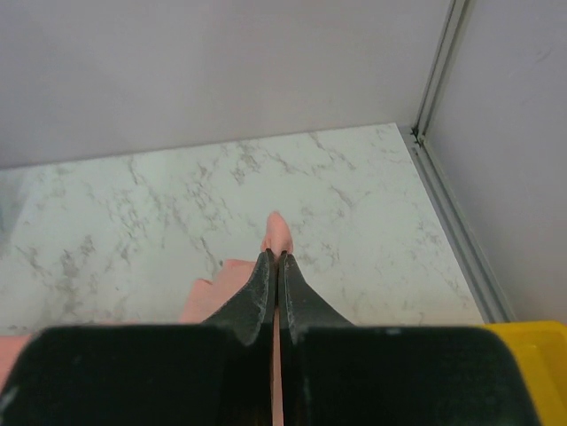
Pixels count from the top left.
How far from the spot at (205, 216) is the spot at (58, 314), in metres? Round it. 0.30 meters.
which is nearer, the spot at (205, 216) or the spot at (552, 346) The spot at (552, 346).
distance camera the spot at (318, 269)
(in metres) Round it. 0.60 meters.
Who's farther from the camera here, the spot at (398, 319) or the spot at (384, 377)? The spot at (398, 319).
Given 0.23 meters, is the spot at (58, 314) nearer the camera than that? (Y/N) N.
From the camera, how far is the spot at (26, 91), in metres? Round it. 0.66 meters.
